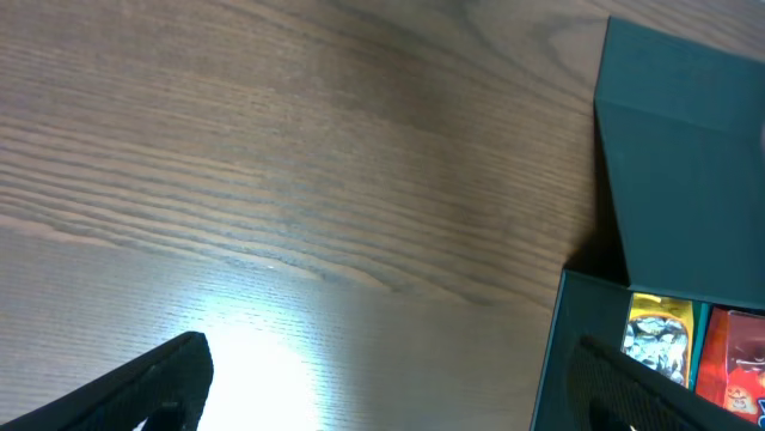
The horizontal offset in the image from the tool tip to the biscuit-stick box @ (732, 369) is 30.0 cm right.
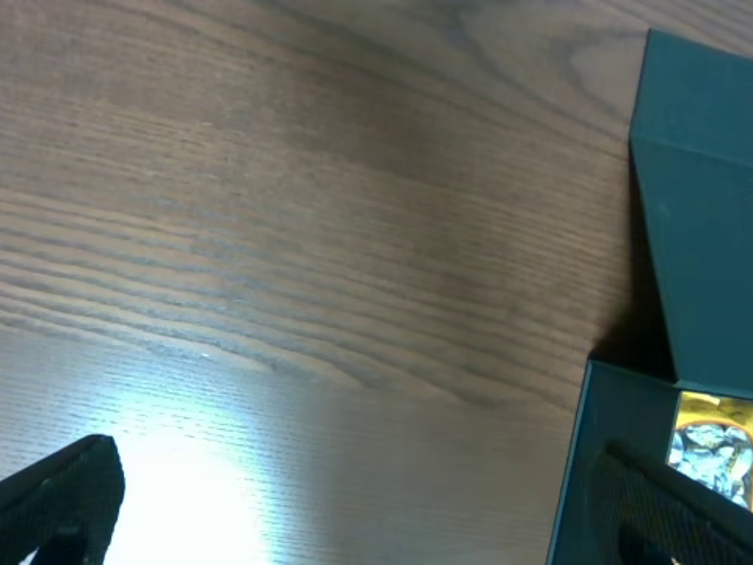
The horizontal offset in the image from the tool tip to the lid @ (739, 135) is 29.5 cm right.
